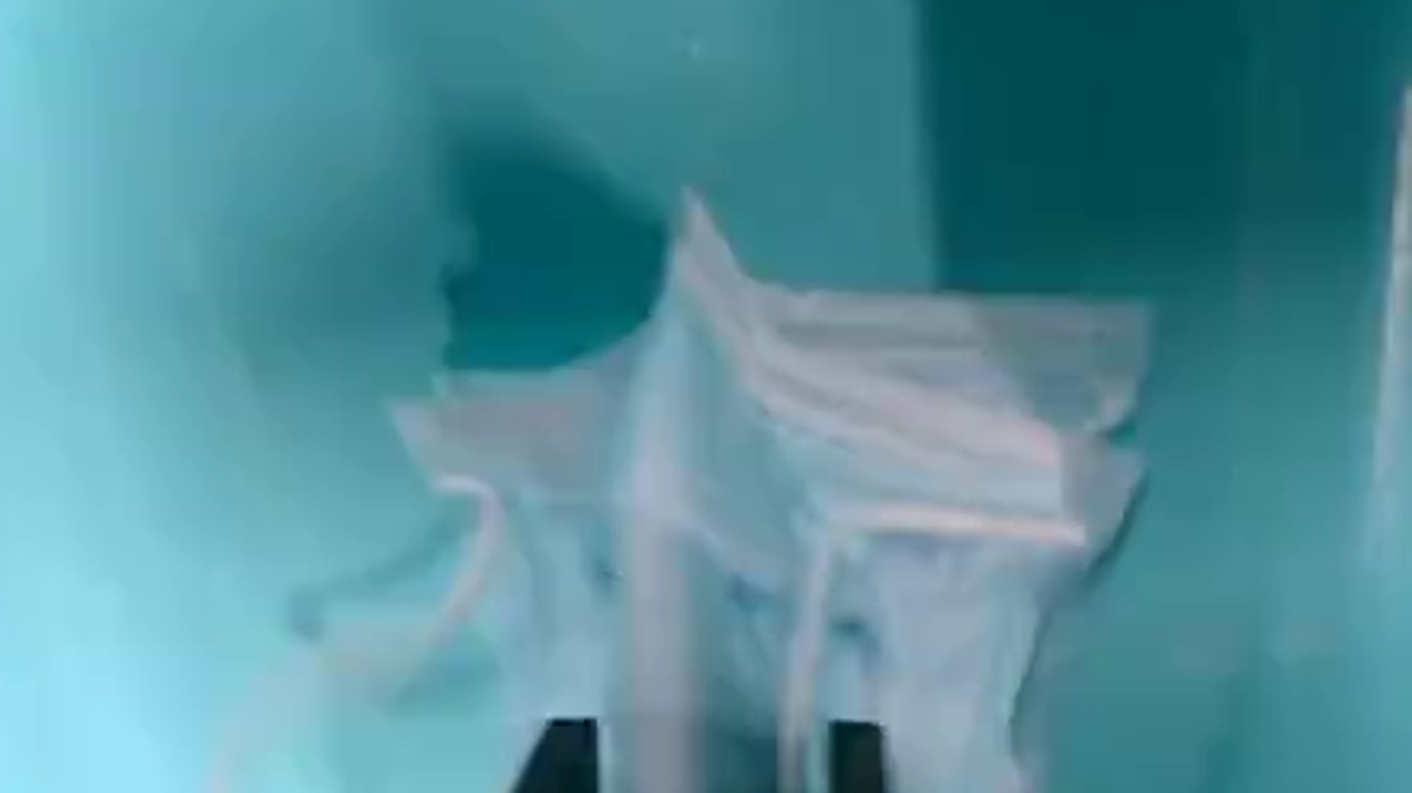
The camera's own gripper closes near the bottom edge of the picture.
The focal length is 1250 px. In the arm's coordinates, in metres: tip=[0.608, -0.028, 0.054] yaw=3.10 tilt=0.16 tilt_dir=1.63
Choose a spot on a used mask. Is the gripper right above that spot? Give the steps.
Used mask: at (877, 467)
Where the gripper would land: (716, 787)
Error right in the picture ≈ 0.023 m
Error up in the picture ≈ 0.031 m
Picture right, in the arm's axes = (cos(yaw), sin(yaw)) = (cos(3.10), sin(3.10)) = (-0.999, 0.042)
Picture up, in the arm's axes = (-sin(yaw), cos(yaw)) = (-0.042, -0.999)
Move = error right * picture right + error up * picture up = 0.023 * (-0.999, 0.042) + 0.031 * (-0.042, -0.999) = (-0.024, -0.030) m
New position = tip + move = (0.608, -0.028) + (-0.024, -0.030) = (0.584, -0.058) m
Length of the move = sqrt((-0.024)^2 + (-0.030)^2) = 0.038 m
Lined up (within 0.02 m)? 0.038 >= 0.02, so no
